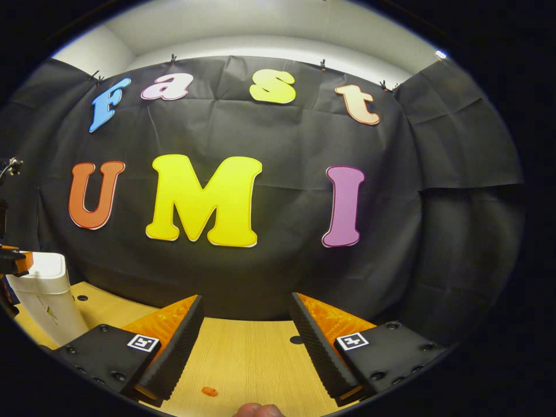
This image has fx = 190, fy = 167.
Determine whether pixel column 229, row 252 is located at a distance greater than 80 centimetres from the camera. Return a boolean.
False
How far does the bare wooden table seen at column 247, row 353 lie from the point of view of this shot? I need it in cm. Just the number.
37.7
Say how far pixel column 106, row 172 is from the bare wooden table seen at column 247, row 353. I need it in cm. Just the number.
84.1
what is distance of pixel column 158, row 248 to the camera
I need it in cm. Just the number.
47.9
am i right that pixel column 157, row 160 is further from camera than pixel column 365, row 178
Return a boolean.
False
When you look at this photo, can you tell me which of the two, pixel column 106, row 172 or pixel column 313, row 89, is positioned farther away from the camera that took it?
pixel column 313, row 89
